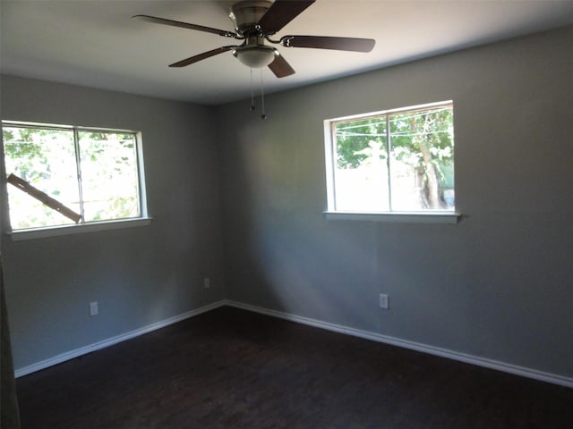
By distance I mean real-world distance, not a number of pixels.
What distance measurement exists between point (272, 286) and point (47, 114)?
2.65m

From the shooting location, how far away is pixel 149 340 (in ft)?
12.1

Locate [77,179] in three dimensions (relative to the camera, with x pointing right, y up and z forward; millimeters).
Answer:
(-1865, 315, 3439)

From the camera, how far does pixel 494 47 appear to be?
2.68 metres

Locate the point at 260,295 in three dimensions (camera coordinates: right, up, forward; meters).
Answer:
(-0.29, -0.92, 4.36)

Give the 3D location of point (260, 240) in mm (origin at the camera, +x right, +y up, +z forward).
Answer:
(-294, -294, 4297)

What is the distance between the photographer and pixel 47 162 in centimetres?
326

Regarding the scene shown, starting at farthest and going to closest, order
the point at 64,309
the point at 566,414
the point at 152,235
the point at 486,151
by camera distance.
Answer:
the point at 152,235 → the point at 64,309 → the point at 486,151 → the point at 566,414

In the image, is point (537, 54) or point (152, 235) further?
point (152, 235)

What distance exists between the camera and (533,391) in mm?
2533

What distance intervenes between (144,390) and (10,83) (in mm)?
2545

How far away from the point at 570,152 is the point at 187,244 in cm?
352

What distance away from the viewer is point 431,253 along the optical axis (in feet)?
10.1

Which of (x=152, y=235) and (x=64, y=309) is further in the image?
(x=152, y=235)

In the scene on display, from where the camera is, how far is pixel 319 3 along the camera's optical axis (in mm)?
1925

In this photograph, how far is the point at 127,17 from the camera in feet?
6.66

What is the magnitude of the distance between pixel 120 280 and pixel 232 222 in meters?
1.40

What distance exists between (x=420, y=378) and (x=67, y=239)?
3.06 meters

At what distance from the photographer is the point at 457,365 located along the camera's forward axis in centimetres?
293

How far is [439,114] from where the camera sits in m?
3.06

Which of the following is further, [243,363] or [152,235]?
[152,235]

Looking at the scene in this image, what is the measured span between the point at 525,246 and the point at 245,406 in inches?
86.2

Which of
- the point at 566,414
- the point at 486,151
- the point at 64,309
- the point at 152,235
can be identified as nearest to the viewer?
the point at 566,414
